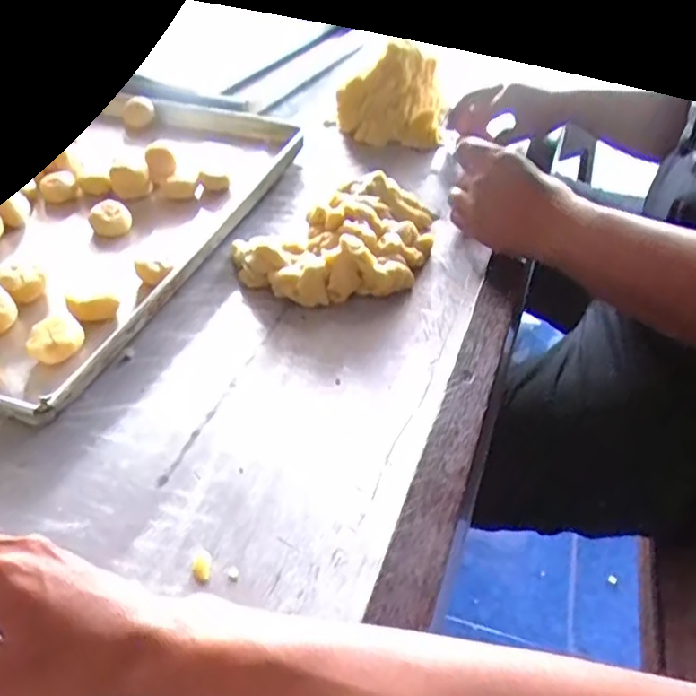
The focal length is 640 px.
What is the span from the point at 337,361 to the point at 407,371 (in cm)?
5.5

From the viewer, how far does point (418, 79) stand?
2.541ft

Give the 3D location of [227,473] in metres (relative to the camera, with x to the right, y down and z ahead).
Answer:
(-0.079, 0.082, 0.418)

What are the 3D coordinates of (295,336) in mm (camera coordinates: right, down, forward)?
(-43, -9, 520)

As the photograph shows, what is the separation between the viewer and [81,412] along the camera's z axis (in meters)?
0.454

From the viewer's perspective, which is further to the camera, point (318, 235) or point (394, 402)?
point (318, 235)

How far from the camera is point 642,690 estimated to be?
9.85 inches

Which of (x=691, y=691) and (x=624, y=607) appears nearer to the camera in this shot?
(x=691, y=691)

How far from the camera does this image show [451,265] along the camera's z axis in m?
0.599

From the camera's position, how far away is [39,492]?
401 millimetres

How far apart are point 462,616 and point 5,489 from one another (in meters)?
0.842

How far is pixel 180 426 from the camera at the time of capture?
0.446 metres

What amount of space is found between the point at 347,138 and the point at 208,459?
20.45 inches

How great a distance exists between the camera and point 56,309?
553mm

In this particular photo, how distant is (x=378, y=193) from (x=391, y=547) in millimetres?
393

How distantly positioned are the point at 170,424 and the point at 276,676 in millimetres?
215

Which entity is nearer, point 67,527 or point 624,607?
point 67,527

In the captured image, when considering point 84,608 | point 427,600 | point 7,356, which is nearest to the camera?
point 84,608

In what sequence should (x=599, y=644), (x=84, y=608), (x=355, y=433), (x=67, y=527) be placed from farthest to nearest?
(x=599, y=644) → (x=355, y=433) → (x=67, y=527) → (x=84, y=608)

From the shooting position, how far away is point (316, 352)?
507 mm

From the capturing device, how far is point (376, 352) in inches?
19.90

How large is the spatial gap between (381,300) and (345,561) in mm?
252

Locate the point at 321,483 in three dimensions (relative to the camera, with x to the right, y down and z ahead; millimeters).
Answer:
(-17, 89, 418)
